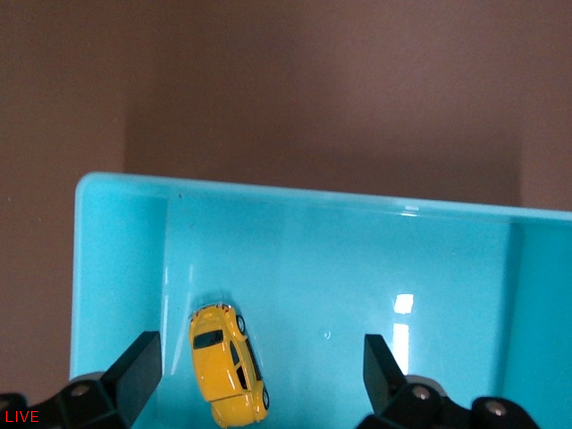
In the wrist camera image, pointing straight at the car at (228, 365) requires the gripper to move down.
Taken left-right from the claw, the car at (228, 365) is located 3.6 cm to the left.
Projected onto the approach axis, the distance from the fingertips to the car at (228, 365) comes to 10.6 cm.
